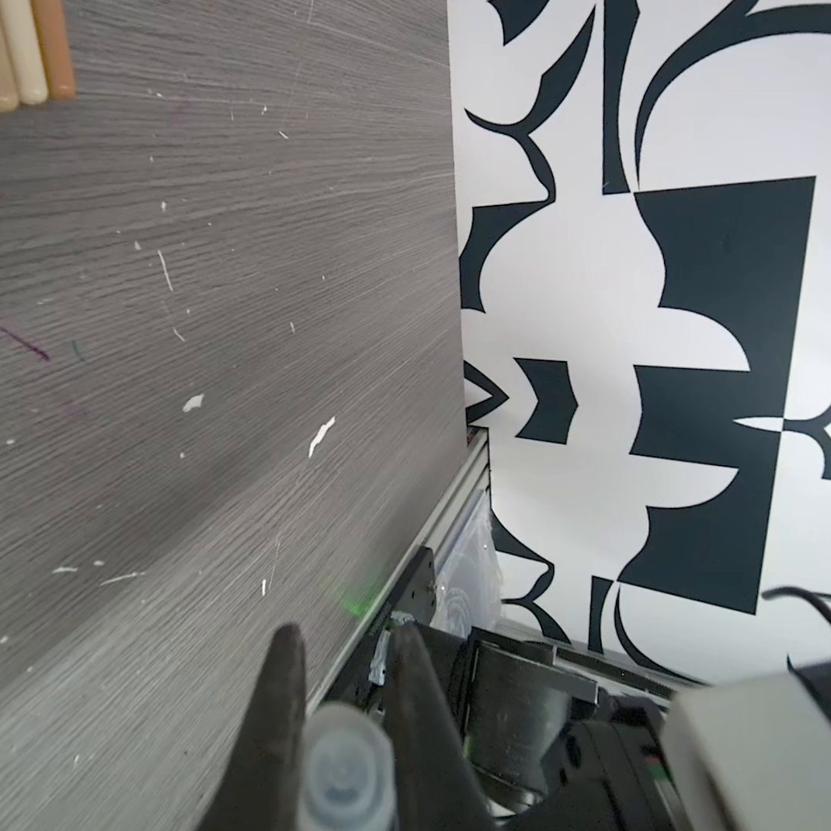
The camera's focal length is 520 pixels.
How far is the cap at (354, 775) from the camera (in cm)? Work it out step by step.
True size ≈ 1.1 cm
Opposite edges: (300, 775), (394, 775)
Apparent size = 394 − 300 = 94 px
Depth = focal length × true size / apparent size = 520 × 1.1 / 94 = 6.1 cm
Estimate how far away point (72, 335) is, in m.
0.189
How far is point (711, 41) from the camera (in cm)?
44.9
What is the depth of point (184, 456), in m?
0.236
